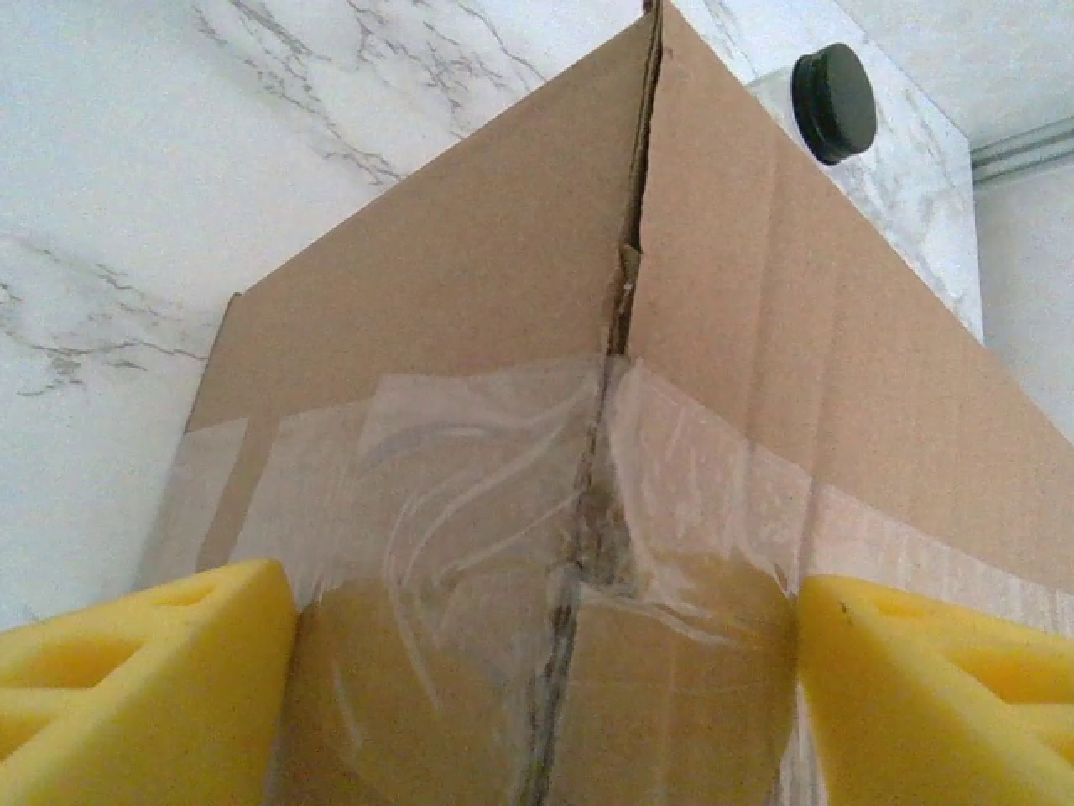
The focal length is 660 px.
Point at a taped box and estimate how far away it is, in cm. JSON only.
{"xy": [609, 382], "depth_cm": 7.1}
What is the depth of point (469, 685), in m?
0.07
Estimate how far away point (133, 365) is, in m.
0.18
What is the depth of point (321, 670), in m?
0.09
